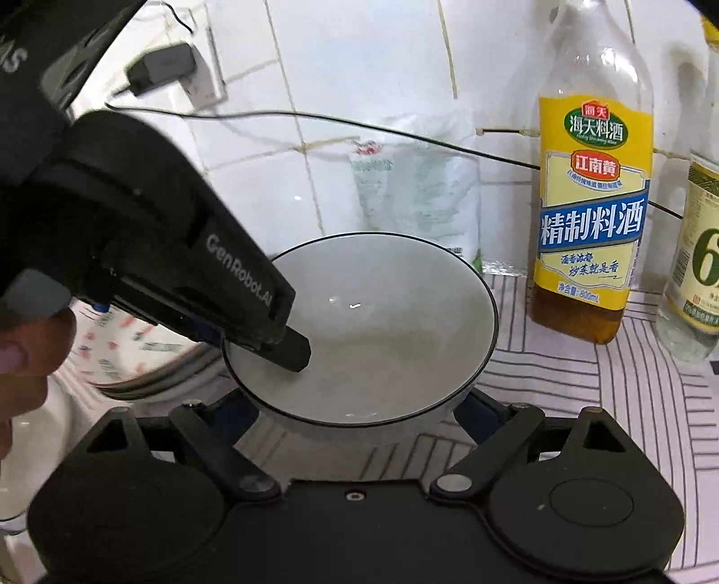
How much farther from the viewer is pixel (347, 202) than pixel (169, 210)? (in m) 0.271 m
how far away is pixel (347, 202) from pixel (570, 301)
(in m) 0.228 m
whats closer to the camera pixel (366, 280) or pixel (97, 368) pixel (366, 280)
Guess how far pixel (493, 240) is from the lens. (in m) 0.286 m
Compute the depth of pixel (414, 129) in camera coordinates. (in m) 0.227 m
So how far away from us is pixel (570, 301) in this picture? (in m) 0.205 m
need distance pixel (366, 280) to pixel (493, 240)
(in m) 0.170 m
